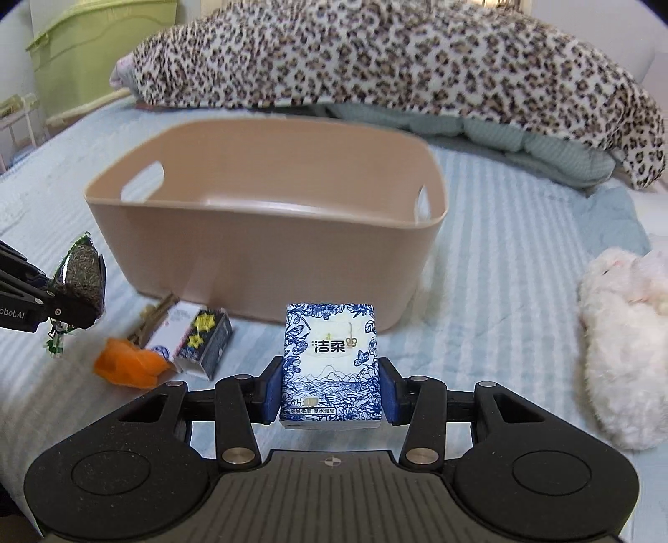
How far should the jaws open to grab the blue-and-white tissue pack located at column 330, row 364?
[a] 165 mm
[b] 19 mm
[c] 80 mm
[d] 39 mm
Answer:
[d] 39 mm
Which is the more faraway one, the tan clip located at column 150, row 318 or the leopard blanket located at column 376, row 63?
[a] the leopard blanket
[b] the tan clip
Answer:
[a] the leopard blanket
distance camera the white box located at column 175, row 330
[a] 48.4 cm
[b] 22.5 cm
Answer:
[b] 22.5 cm
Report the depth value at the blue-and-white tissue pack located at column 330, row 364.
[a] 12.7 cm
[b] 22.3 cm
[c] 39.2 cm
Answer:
[a] 12.7 cm
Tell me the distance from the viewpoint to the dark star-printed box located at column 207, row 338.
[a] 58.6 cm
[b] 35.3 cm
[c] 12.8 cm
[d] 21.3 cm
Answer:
[d] 21.3 cm
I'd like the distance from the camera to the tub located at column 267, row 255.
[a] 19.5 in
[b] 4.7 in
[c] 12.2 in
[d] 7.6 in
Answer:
[d] 7.6 in
